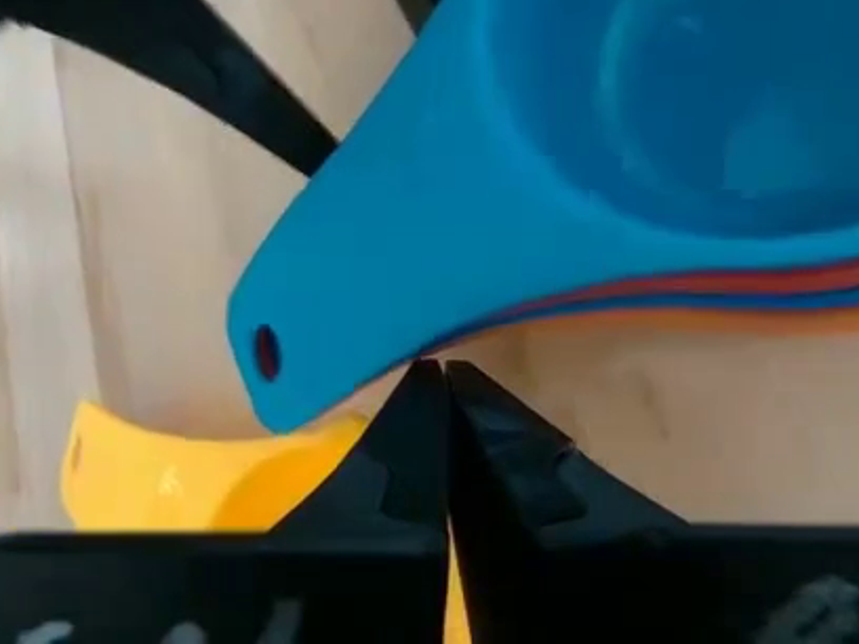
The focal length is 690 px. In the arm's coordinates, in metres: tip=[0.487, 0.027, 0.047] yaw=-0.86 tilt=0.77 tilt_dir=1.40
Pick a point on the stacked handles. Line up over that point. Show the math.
Stacked handles: at (346, 337)
Spot straight below the gripper: (544, 391)
Offset right in the image ≈ -0.013 m
Offset up in the image ≈ 0.007 m
Image right, in the arm's axes = (cos(yaw), sin(yaw)) = (cos(-0.86), sin(-0.86)) = (0.652, -0.758)
Image up, in the arm's axes = (-sin(yaw), cos(yaw)) = (0.758, 0.652)
Move = offset right × image right + offset up × image up = -0.013 × (0.652, -0.758) + 0.007 × (0.758, 0.652) = (-0.003, 0.014) m
New position = tip + move = (0.487, 0.027) + (-0.003, 0.014) = (0.484, 0.041) m
Distance to move = √((-0.003)² + 0.014²) = 0.014 m
Lined up before the move (within 0.02 m)? 0.014 < 0.02, so yes
